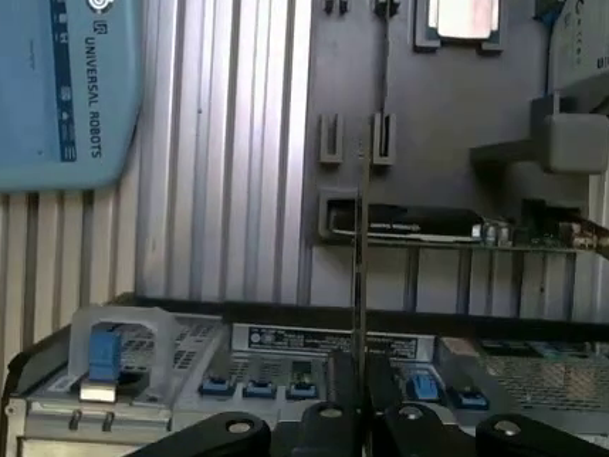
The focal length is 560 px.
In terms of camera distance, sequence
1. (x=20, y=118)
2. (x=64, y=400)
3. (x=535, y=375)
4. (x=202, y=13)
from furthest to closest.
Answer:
1. (x=202, y=13)
2. (x=20, y=118)
3. (x=535, y=375)
4. (x=64, y=400)

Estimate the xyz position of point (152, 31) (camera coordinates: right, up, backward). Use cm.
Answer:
(-11.0, 14.3, -40.0)

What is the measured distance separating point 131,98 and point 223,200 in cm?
9.5

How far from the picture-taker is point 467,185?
40.0 centimetres

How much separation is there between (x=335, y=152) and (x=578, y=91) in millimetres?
162

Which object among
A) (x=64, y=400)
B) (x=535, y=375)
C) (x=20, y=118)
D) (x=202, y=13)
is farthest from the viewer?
(x=202, y=13)

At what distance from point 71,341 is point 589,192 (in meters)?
0.36

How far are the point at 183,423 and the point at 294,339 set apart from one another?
0.16 m

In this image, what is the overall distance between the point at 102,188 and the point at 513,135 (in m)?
0.30

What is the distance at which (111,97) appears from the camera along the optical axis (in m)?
0.37

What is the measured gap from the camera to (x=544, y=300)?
1.363ft

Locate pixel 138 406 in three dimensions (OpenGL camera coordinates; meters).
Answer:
(-0.073, -0.078, -0.249)

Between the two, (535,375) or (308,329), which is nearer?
(535,375)

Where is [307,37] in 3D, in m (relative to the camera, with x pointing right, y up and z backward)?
(0.002, 0.139, -0.400)

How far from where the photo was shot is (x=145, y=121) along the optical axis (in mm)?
404

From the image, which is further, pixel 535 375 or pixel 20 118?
pixel 20 118

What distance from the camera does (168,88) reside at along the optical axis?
1.318 ft

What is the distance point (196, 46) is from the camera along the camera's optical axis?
400mm

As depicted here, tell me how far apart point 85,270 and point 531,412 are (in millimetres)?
307

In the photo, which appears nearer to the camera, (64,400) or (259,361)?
(64,400)

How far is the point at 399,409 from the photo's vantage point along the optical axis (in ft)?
0.37

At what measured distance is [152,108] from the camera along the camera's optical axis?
0.40 m

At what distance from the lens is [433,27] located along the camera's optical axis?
0.38 metres
